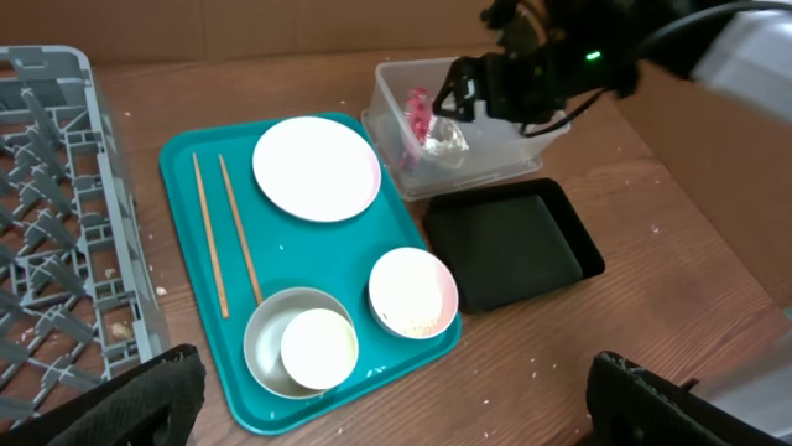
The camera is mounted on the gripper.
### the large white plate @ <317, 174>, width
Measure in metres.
about 0.183 m

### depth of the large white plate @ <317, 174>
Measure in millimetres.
about 599 mm

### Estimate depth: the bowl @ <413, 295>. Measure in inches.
about 21.1 in

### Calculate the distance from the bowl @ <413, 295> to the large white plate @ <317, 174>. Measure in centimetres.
about 22.9 cm

